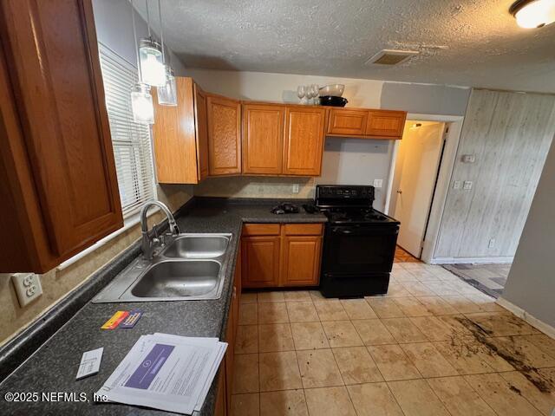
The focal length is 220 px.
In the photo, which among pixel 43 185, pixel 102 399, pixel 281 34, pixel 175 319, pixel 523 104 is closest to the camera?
pixel 43 185

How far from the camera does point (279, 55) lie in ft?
6.91

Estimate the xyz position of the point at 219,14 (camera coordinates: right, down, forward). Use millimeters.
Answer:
(-388, -1303, 1488)

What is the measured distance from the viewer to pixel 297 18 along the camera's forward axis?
4.95ft

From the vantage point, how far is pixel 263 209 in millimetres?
2717

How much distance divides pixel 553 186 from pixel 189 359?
127 inches

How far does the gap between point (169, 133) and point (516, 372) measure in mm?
3283

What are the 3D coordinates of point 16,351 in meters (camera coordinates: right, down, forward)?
(-0.85, 0.46, 0.72)

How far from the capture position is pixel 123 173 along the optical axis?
1432mm

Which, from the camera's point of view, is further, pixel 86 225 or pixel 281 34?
pixel 281 34

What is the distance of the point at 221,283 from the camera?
1174 mm

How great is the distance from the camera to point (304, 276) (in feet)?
8.36

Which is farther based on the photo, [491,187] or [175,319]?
[491,187]

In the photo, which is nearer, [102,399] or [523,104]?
[102,399]

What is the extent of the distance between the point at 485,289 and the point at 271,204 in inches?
114

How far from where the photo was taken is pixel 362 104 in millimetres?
2756

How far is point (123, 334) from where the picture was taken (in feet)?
2.80

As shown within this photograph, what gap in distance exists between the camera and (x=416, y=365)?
173 centimetres

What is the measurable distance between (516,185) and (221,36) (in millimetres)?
4240

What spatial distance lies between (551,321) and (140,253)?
3.58 metres

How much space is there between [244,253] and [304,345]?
3.37 ft

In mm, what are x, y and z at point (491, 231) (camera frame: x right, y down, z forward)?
(3210, 358, 3324)

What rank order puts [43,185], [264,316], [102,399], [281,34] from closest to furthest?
[43,185] → [102,399] → [281,34] → [264,316]
